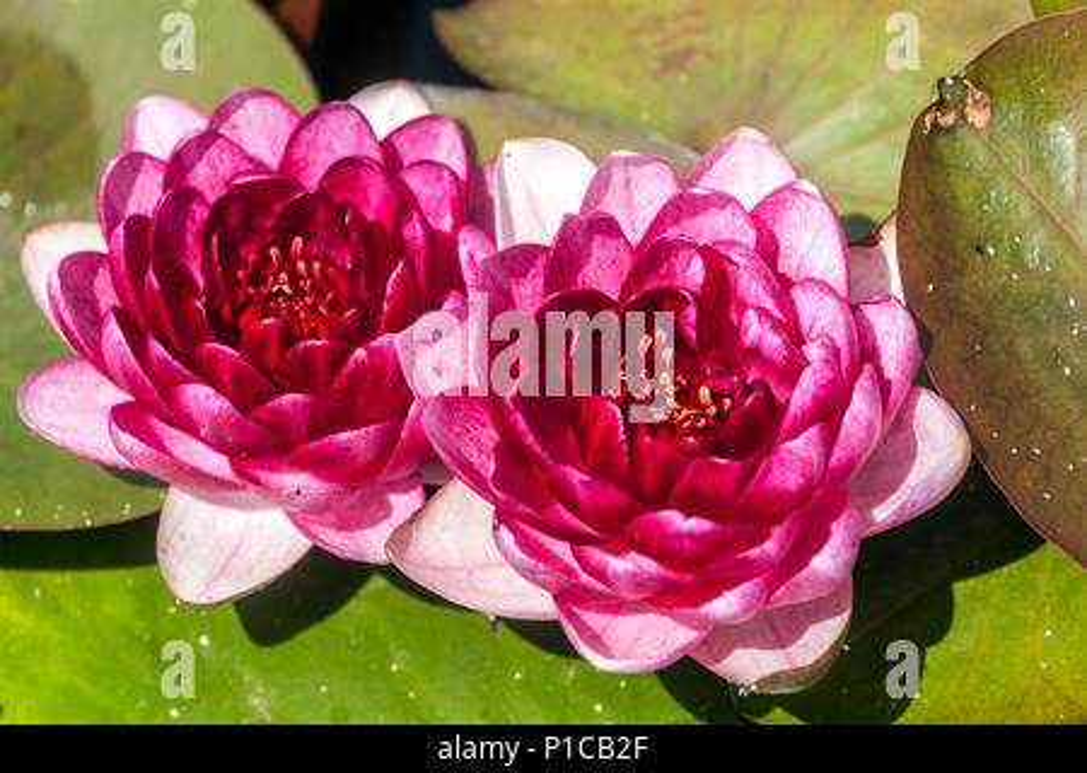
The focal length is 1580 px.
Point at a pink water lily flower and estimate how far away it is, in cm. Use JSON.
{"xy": [723, 443], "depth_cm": 32.0}
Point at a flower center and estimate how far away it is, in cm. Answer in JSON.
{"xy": [689, 404], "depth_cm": 32.9}
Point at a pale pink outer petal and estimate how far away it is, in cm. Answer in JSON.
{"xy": [464, 556], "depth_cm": 32.4}
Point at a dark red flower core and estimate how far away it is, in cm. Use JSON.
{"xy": [291, 293], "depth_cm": 33.8}
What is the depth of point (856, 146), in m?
0.423
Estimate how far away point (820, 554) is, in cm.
30.0
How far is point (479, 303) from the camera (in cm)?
31.1
